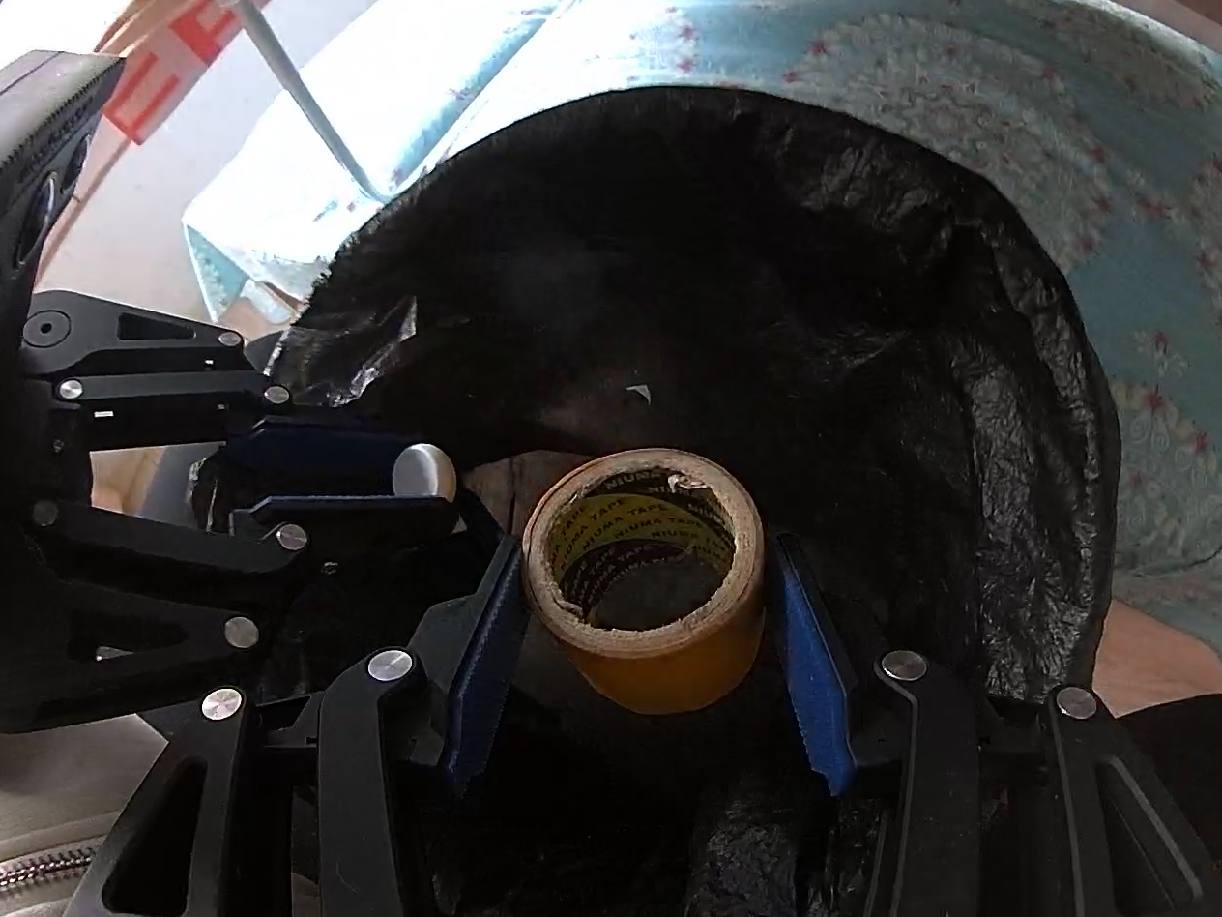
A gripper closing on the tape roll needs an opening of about 0.04 m.
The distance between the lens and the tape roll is 0.13 m.
